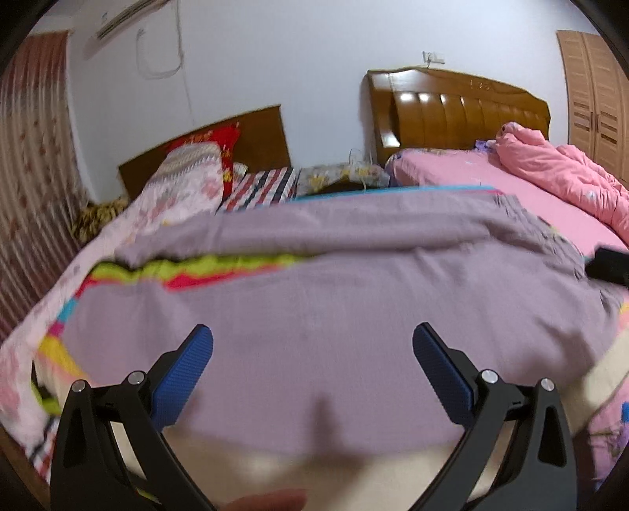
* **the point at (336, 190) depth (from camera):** 132 centimeters
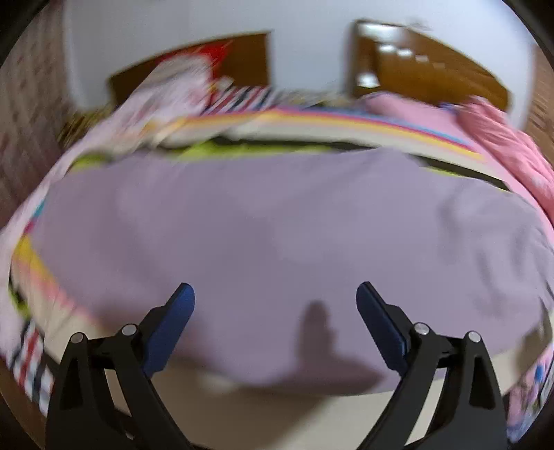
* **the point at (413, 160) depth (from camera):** 25 centimeters
